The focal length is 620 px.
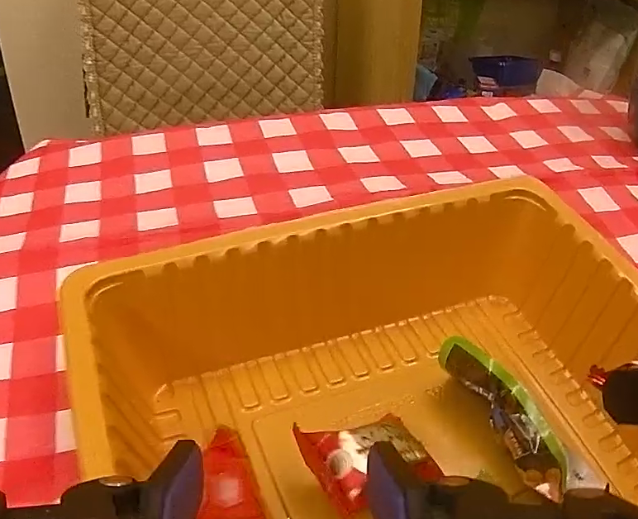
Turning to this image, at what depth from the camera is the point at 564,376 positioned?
1.047 ft

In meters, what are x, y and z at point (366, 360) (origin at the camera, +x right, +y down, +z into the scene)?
(0.026, 0.054, 0.327)

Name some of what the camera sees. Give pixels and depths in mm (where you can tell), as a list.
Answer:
- orange plastic tray [155,309]: 292 mm
- red-and-white packet [354,455]
- green-edged packet [502,410]: 272 mm

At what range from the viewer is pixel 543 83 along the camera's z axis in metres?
1.214

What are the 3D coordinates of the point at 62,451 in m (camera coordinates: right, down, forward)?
(-0.124, 0.092, 0.270)

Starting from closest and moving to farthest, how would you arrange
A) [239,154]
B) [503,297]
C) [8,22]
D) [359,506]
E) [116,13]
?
[359,506] → [503,297] → [239,154] → [116,13] → [8,22]

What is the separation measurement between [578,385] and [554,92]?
40.97 inches

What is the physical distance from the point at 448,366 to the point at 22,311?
24.9cm

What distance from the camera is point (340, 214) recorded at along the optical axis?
31.9 cm

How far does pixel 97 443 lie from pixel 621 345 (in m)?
0.254

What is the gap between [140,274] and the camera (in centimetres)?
28.3

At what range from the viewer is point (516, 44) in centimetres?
140.0

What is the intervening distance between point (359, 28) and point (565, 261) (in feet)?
3.215

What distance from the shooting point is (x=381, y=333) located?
0.342 meters

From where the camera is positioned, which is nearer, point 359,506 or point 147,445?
point 359,506

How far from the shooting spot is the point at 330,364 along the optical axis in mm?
322

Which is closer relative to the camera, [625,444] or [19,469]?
[19,469]

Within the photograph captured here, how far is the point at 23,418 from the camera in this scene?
0.930 ft
